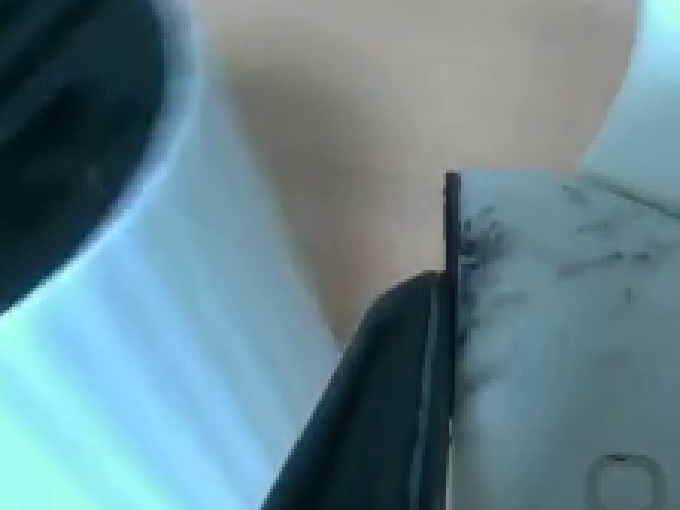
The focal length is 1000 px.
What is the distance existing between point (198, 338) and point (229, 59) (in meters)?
0.31

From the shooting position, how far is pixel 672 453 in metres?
0.11

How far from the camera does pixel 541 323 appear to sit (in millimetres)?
119

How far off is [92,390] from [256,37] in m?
0.34

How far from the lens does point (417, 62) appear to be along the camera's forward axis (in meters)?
0.49

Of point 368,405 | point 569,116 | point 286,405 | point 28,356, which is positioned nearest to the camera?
point 368,405

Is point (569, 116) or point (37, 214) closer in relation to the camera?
point (37, 214)

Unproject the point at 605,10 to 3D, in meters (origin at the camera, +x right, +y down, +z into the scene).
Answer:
(0.134, -0.123, 0.494)

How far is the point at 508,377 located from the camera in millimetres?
117

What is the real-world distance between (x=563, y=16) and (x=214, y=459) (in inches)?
13.05

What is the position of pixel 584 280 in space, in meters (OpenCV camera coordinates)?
(0.030, 0.003, 0.119)

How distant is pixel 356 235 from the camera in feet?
1.40

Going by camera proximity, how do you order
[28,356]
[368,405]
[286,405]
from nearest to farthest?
[368,405] < [28,356] < [286,405]

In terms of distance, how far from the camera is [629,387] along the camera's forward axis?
0.11 metres

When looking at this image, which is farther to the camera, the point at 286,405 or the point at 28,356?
the point at 286,405

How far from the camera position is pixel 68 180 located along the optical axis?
20.6cm

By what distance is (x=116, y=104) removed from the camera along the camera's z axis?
0.22 meters

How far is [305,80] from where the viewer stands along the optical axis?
498 mm

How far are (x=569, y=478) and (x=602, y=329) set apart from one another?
0.02m

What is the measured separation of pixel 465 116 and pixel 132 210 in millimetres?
287

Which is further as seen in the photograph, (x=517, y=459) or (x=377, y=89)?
(x=377, y=89)

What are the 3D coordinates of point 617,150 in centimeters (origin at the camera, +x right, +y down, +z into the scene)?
(3.5, -1.3, 12.4)
